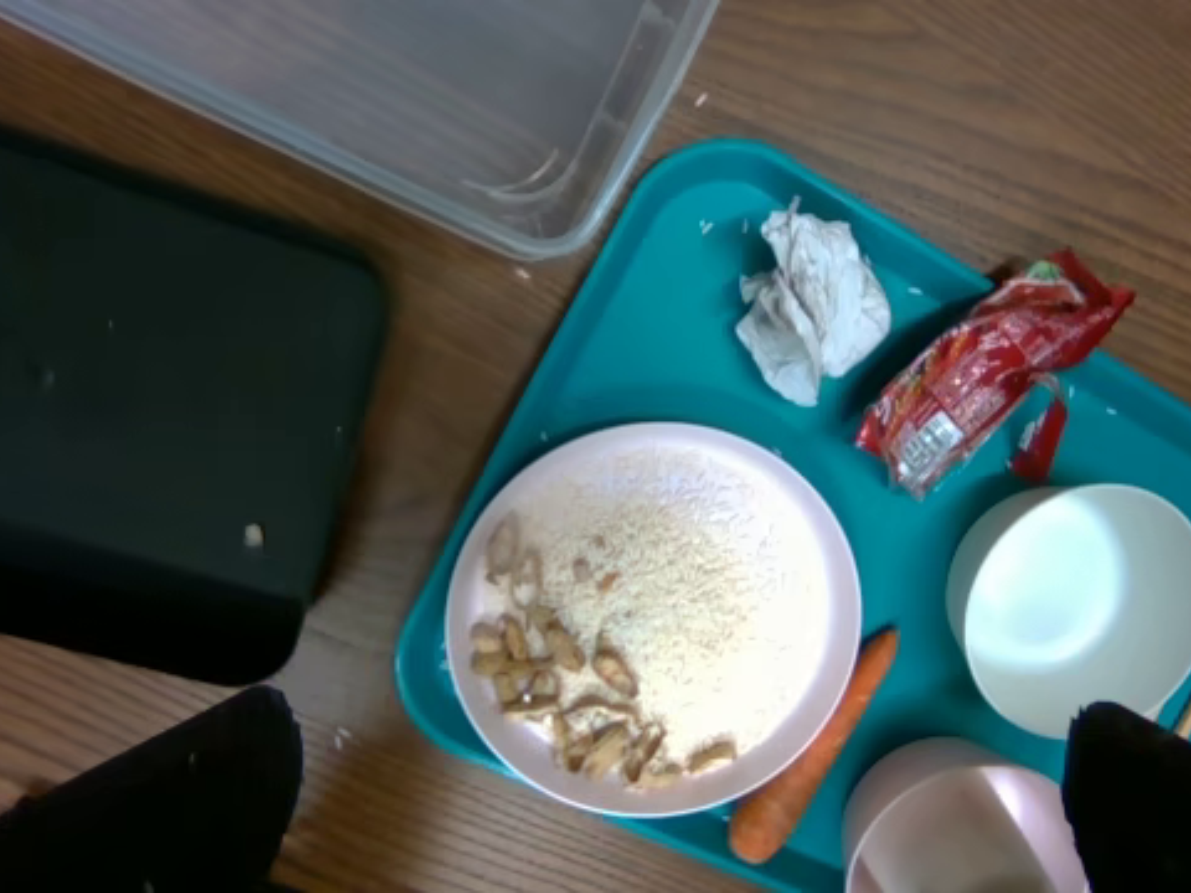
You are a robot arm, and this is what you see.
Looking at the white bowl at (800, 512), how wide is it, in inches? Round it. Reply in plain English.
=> From the image, the width of the white bowl at (800, 512) is estimated at 7 in.
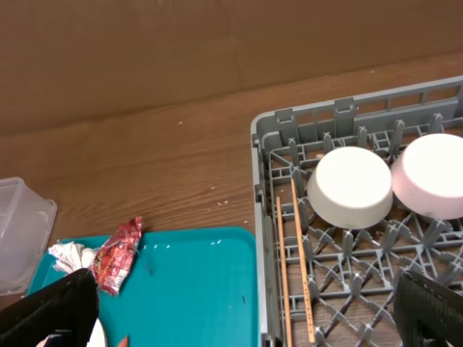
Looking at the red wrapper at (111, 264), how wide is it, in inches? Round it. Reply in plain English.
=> From the image, the width of the red wrapper at (111, 264) is estimated at 2 in.
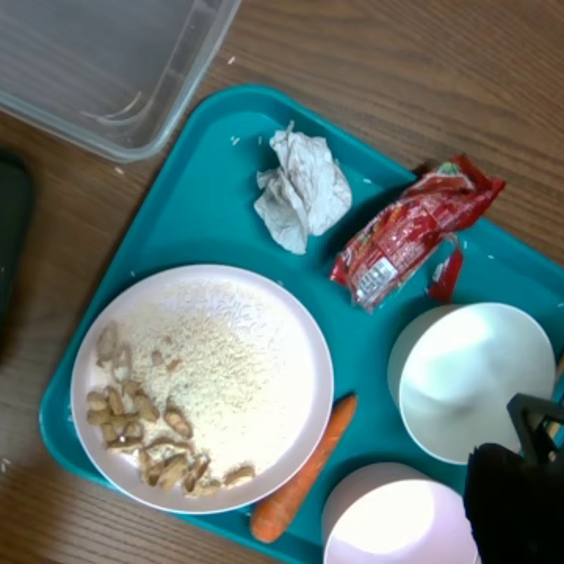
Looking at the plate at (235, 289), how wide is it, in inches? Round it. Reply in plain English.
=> From the image, the width of the plate at (235, 289) is estimated at 7 in.
